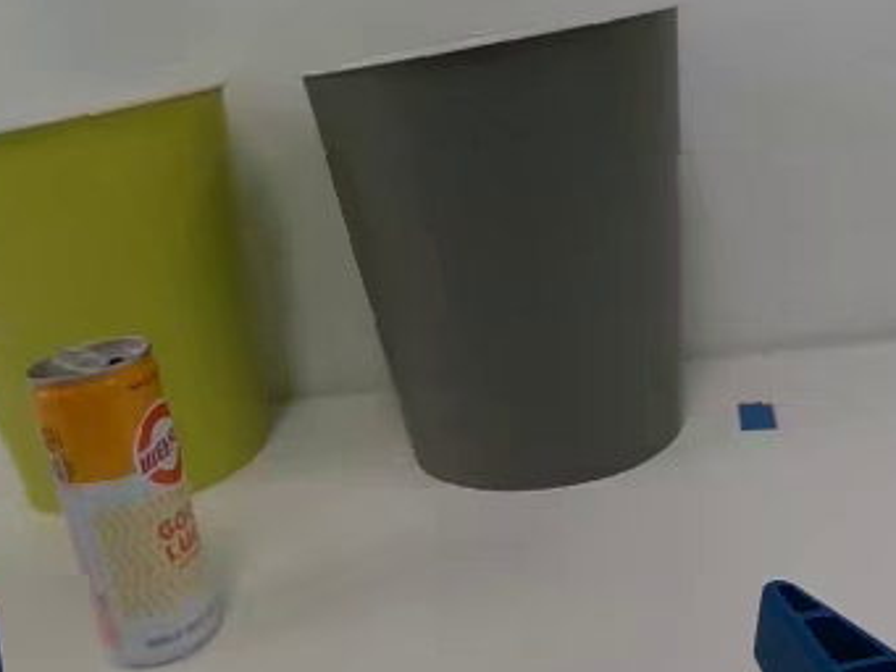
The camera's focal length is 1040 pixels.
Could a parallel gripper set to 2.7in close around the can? Yes
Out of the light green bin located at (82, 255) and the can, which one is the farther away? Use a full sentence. Between the light green bin located at (82, 255) and the can, the more distant from the lens is the light green bin.
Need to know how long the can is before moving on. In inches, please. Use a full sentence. The longest measurement of the can is around 5.5in.
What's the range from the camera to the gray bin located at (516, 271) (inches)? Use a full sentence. The gray bin located at (516, 271) is at a depth of 19.5in.
